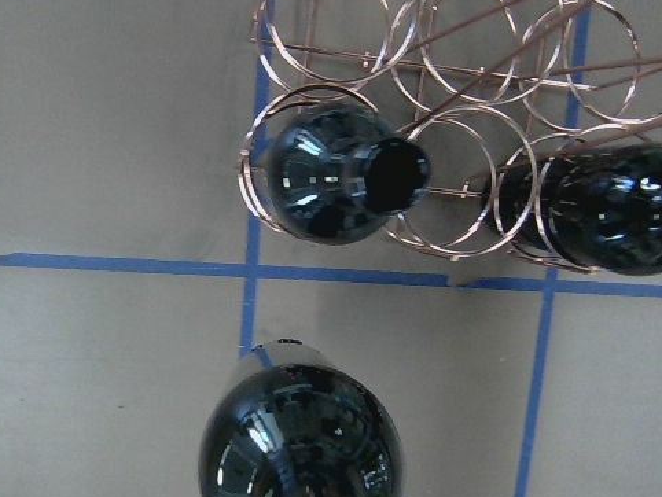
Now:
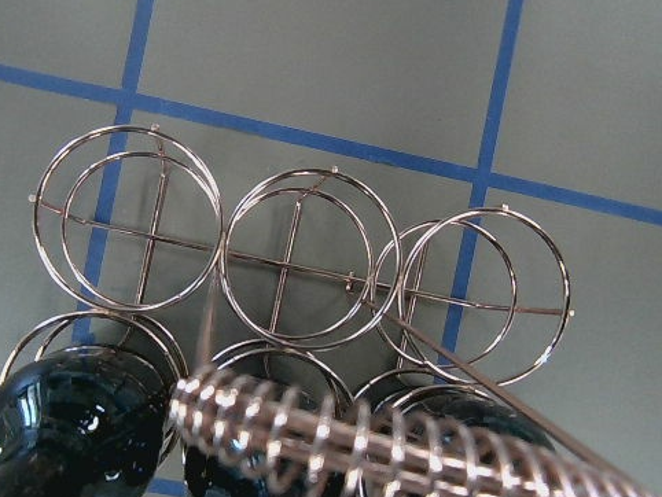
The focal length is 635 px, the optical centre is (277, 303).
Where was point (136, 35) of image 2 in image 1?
out of view
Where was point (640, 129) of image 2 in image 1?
out of view
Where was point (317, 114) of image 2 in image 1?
out of view
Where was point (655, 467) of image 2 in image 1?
out of view
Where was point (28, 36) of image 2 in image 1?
out of view
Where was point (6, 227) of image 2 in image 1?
[181, 58]
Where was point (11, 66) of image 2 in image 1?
out of view
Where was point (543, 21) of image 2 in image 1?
out of view
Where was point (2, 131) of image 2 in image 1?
out of view
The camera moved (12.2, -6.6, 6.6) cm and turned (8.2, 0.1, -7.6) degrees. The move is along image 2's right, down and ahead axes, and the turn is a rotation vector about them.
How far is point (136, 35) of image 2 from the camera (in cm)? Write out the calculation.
Same point in image 1: out of view, so can't triangulate
Depth by eye ≈ 40.3 cm
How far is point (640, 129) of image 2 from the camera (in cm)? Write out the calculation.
Same point in image 1: out of view, so can't triangulate
Depth by eye ≈ 43.3 cm
